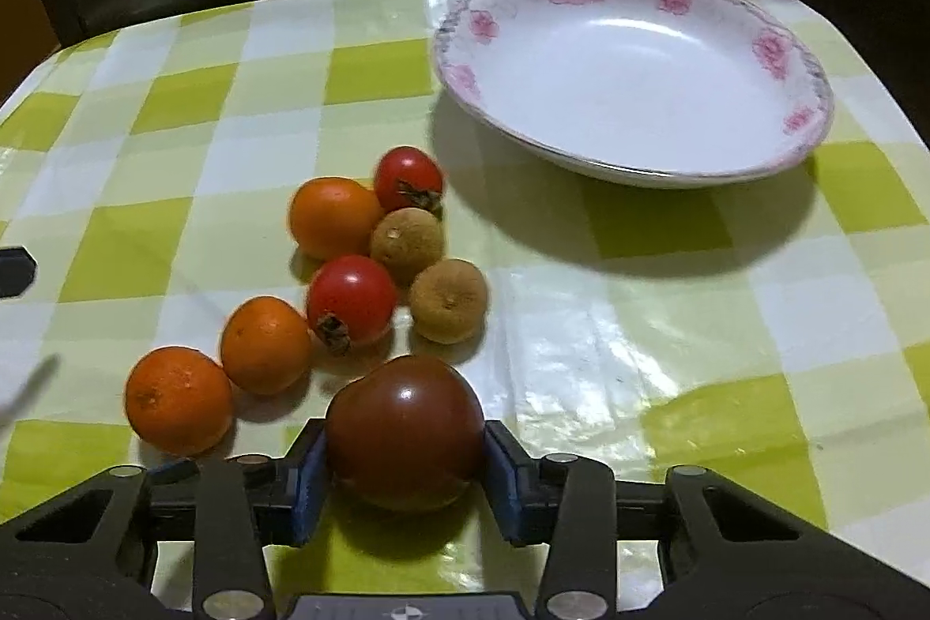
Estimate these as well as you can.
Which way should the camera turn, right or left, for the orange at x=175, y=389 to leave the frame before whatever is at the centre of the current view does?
right
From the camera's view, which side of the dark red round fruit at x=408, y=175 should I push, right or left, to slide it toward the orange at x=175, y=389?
right
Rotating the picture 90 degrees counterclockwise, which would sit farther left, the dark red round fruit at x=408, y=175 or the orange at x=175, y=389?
the dark red round fruit
